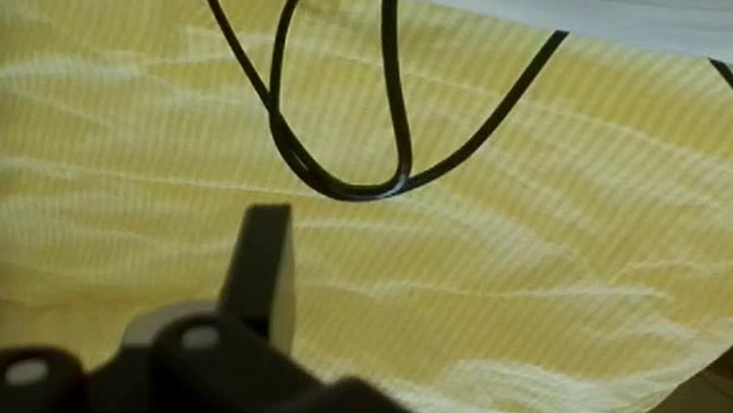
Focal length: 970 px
Of the surface at [651, 203] and the yellow blanket @ [52, 102], the more remote from the camera is the yellow blanket @ [52, 102].
In this image, the depth of the surface at [724, 328] is roughly 638 millimetres.
Of the surface at [260, 384] and the surface at [490, 76], the more distant from the viewpoint is the surface at [490, 76].
